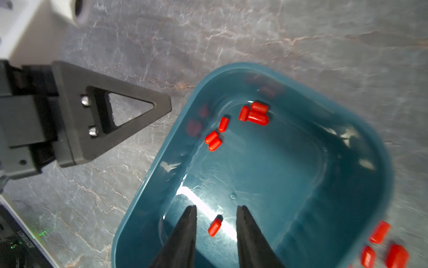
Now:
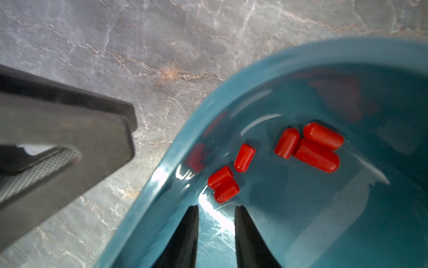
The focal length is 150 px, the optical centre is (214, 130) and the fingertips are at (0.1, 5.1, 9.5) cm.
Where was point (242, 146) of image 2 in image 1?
[222, 118]
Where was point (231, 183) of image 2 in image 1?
[217, 139]
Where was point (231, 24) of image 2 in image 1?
[211, 59]
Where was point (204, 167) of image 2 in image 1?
[201, 132]
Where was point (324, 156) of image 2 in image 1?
[259, 116]
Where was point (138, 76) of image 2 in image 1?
[164, 88]
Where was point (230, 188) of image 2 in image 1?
[215, 141]
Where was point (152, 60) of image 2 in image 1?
[171, 79]
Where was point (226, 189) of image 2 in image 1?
[214, 142]
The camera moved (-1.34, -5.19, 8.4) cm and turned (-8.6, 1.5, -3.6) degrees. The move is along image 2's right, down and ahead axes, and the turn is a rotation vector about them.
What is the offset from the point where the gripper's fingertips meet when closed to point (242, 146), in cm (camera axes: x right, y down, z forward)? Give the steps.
Match in image 1: (222, 118)
Lens distortion: small
Corrected for the turn = (222, 118) rotated by (8.6, -1.5, 3.6) degrees = (220, 95)
Parallax in y = 95 - 146 = -51 px
Pixels from centre = 95 - 130 = -35 px
Depth = (focal length * move down - pixels from centre * move ahead) / parallax = (150 * (-5.19) - (-35) * 8.4) / (-51) = (-778.5 - (-294)) / (-51) = -484.5 / (-51) = 9.5 cm
Right of the camera = (x - centre x) * depth / focal length = (242 - 214) * 9.5 / 150 = 1.8 cm
Down from the camera = (y - centre y) * depth / focal length = (146 - 130) * 9.5 / 150 = 1.0 cm
Offset = (right, down, depth) - fingertips = (1.8, 1.0, 9.5) - (0.1, 5.1, 9.5) = (1.7, -4.1, 0.0) cm
Between the fingers? no
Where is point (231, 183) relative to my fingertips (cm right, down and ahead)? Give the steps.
Match in image 1: (217, 139)
Lens distortion: small
Corrected for the turn = (217, 139) rotated by (8.6, -1.5, 3.6) degrees = (213, 116)
Parallax in y = 116 - 183 = -67 px
Pixels from centre = 116 - 130 = -14 px
Depth = (focal length * move down - pixels from centre * move ahead) / parallax = (150 * (-5.19) - (-14) * 8.4) / (-67) = (-778.5 - (-117.6)) / (-67) = -660.9 / (-67) = 9.9 cm
Right of the camera ~ 1.1 cm
Down from the camera ~ 3.2 cm
Offset = (right, down, depth) - fingertips = (1.1, 3.2, 9.9) - (0.1, 5.1, 9.5) = (1.0, -1.9, 0.4) cm
Between the fingers? maybe
